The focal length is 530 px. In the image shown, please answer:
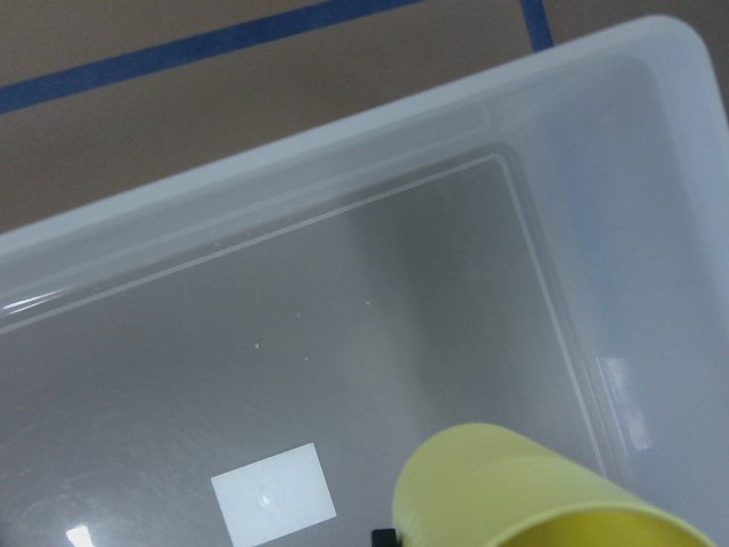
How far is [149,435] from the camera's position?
0.219 meters

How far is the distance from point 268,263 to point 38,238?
0.110m

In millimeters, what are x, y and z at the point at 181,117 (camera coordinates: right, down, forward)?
(-74, -64, 214)

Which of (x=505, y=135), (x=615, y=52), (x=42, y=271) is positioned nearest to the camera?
(x=615, y=52)

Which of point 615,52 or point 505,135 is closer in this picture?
point 615,52

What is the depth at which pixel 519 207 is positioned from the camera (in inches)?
9.23

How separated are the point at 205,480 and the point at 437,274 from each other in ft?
0.433

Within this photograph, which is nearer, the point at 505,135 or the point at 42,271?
the point at 42,271

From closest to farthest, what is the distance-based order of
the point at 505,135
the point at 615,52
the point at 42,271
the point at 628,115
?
the point at 615,52 → the point at 628,115 → the point at 42,271 → the point at 505,135

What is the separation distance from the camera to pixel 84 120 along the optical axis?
20.9cm

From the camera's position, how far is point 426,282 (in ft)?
0.758

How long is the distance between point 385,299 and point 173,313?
0.088 meters

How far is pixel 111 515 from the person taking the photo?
21.9 cm

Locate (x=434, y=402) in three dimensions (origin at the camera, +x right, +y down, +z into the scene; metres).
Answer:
(0.031, 0.056, 0.235)

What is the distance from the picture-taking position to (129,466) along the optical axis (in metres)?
0.219

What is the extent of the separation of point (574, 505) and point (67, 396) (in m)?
0.192

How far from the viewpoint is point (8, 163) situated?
206 mm

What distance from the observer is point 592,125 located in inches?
7.24

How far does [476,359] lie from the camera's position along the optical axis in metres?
0.236

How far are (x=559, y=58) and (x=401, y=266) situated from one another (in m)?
0.114

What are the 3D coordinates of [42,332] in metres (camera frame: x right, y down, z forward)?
(-0.129, 0.022, 0.211)

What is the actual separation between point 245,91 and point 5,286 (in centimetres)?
12.2

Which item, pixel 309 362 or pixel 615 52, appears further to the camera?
pixel 309 362
